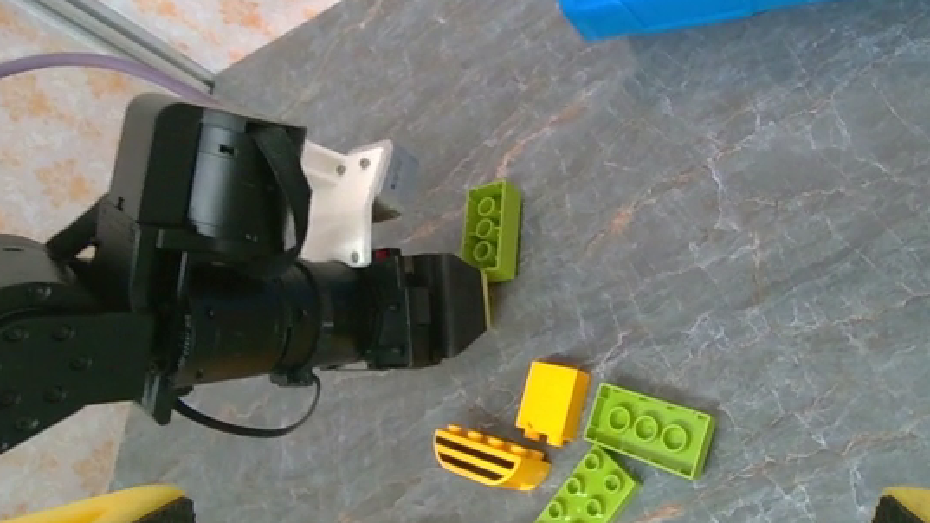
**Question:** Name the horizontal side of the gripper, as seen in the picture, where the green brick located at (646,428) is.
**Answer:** right

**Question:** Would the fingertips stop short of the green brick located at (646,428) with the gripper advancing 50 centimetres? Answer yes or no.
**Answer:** No.

